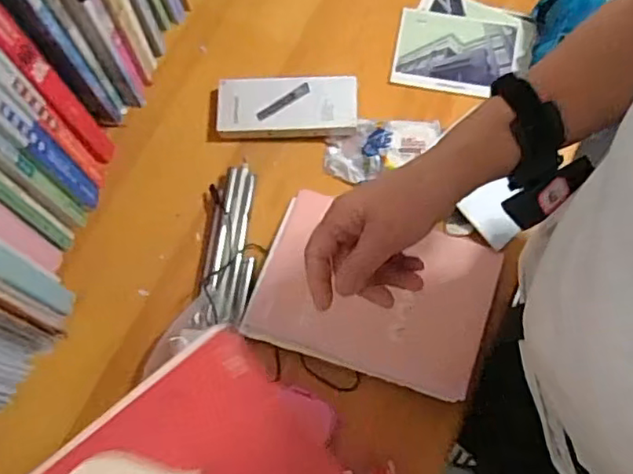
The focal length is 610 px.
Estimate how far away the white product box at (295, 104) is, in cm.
75.8
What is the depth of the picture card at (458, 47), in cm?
78.7
